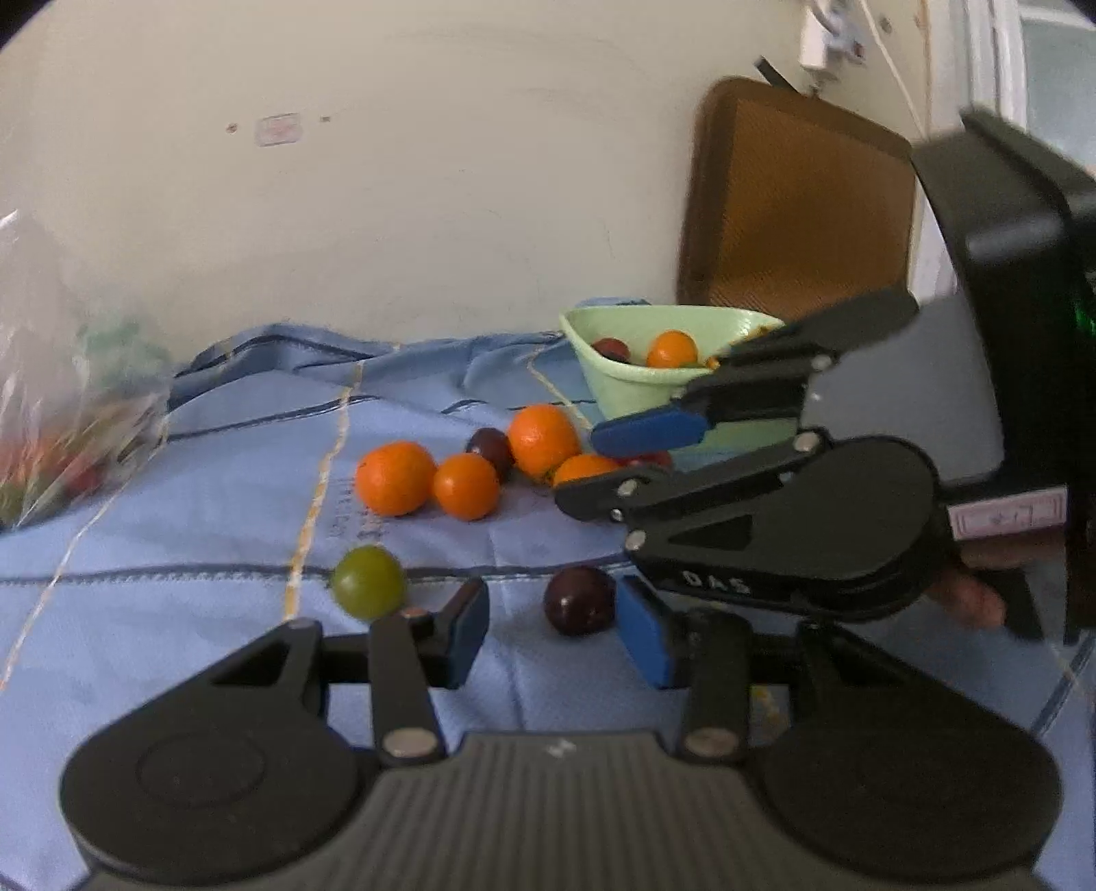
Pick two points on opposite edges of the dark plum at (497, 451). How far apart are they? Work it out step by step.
Physical size: about 2.5 cm
Edge pixels: (474, 433), (513, 465)
Apparent size = sqrt((513 - 474)^2 + (465 - 433)^2) = 50 px
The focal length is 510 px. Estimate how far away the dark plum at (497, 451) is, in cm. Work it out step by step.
Depth = focal length * physical size / apparent size = 510 * 2.5 / 50 = 25.5 cm
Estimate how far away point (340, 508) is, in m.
0.23
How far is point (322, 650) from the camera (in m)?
0.08
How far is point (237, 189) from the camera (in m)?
0.29
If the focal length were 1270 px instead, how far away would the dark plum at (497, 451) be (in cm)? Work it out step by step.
Depth = focal length * physical size / apparent size = 1270 * 2.5 / 50 = 63.5 cm
